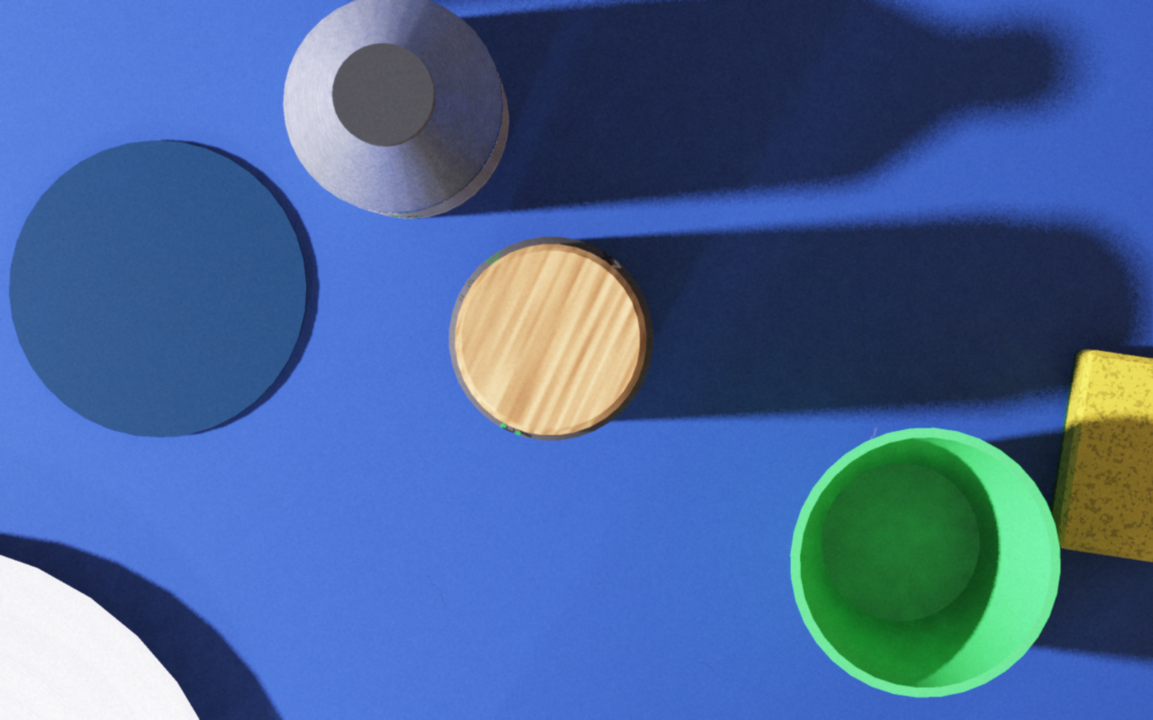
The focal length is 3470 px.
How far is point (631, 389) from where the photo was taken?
105.6cm

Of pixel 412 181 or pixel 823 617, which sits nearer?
pixel 412 181

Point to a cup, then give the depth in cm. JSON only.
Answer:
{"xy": [925, 562], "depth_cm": 119.9}

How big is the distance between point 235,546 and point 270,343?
0.072m

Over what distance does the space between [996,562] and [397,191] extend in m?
0.256

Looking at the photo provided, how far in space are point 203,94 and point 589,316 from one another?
0.212 m

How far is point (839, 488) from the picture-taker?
1179 millimetres

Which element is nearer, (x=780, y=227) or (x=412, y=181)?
(x=412, y=181)

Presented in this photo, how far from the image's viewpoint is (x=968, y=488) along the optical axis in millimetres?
1185

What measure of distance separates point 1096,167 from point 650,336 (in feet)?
0.690

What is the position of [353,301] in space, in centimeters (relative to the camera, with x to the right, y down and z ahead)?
(-7.7, -2.0, 120.1)

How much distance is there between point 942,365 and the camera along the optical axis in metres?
1.202

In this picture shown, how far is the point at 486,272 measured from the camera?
105.4cm

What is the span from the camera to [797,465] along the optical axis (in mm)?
1203

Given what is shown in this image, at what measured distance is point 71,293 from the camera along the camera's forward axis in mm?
1197

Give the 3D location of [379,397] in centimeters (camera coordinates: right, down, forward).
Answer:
(-6.8, 1.3, 120.2)

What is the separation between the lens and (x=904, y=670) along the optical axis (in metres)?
1.134

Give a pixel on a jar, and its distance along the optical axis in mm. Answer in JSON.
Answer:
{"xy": [550, 338], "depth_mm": 1054}
